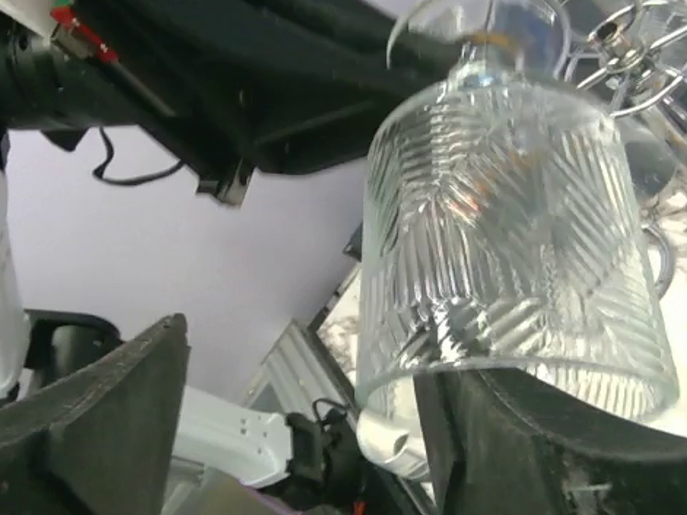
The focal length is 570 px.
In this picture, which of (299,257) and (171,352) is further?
(299,257)

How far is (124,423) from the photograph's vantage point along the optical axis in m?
0.101

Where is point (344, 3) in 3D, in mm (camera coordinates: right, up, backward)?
(0, 79, -176)

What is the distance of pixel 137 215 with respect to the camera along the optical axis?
73.1 cm

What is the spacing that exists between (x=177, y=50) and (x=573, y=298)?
0.124 metres

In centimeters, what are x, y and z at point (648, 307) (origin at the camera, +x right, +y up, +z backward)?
(6.2, -1.0, -11.8)

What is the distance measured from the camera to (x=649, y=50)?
24.0 cm

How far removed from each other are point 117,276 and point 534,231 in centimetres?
73.0

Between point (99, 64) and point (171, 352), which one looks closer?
point (171, 352)

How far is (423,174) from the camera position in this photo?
129 millimetres

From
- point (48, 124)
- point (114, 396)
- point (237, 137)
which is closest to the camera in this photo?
point (114, 396)

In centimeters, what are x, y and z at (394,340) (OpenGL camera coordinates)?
(1.0, -1.7, -11.8)

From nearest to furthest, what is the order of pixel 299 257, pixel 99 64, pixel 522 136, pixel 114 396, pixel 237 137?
pixel 114 396, pixel 522 136, pixel 99 64, pixel 237 137, pixel 299 257

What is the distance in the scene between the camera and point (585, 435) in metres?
0.071

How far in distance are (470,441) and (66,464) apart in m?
0.065

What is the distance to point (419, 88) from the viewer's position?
176 mm

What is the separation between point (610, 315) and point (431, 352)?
35 millimetres

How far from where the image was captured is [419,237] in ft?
0.404

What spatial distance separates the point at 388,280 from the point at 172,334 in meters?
0.051

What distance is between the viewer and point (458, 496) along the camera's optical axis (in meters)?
0.110

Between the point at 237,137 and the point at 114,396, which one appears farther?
the point at 237,137

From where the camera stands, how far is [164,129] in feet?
0.602
